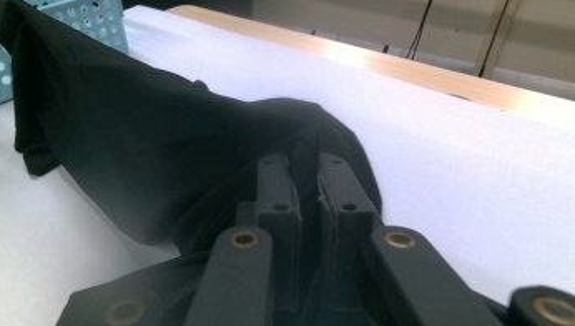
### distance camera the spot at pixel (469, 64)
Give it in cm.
About 139.2 cm.

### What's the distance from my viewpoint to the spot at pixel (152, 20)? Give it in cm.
About 56.3 cm.

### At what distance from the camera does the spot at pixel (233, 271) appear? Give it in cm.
About 6.1 cm.

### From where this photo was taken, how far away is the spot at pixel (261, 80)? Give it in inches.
About 16.1 in.

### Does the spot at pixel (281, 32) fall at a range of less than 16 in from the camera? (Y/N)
N.

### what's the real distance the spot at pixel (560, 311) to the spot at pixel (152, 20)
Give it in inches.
About 24.5 in.

